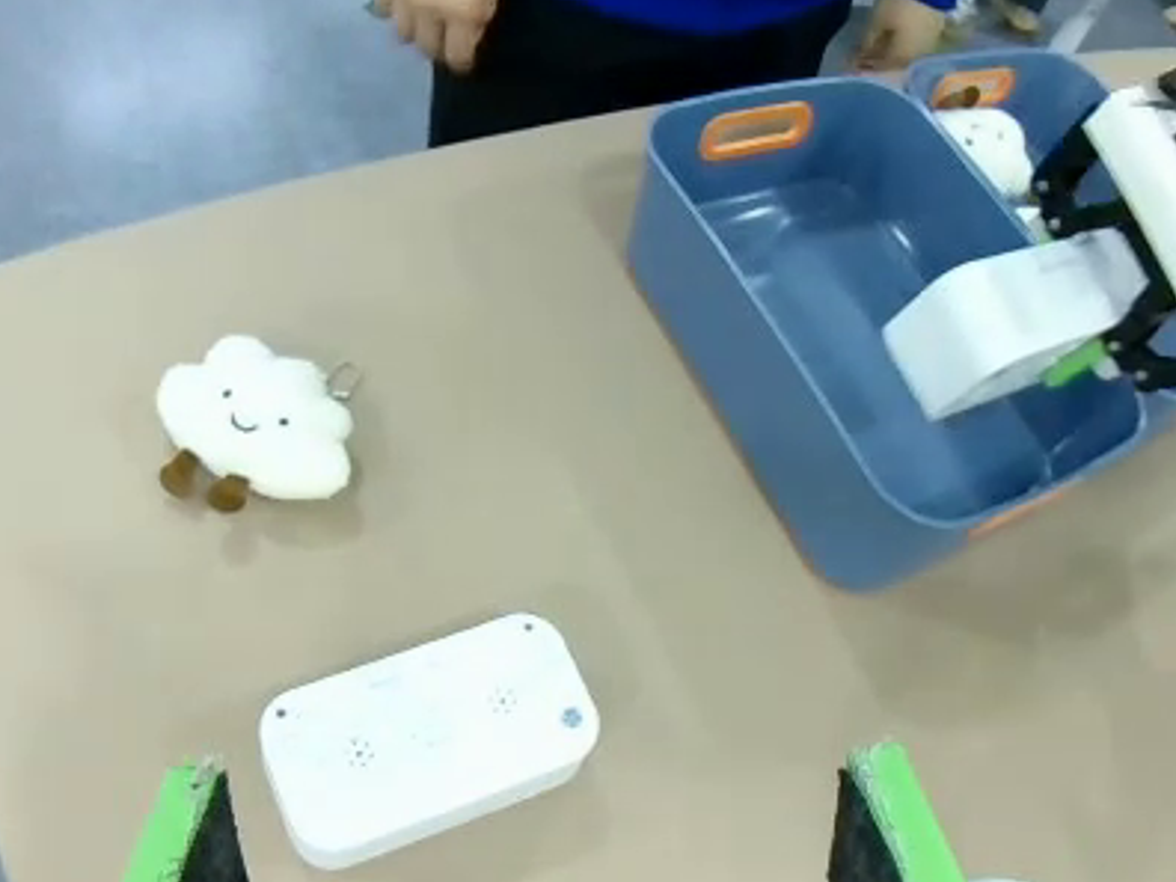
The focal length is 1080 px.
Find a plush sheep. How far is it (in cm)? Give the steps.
Location: (253, 420)
Opposite edges: (165, 426), (349, 418)
Size in pixels = sqrt((349 - 165)^2 + (426 - 418)^2) = 184 px
True size: about 9.0 cm
Depth = focal length * true size / size in pixels = 1080 * 9.0 / 184 = 52.8 cm
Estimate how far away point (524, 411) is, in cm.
57.0
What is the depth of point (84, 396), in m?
0.532
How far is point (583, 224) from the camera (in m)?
0.640
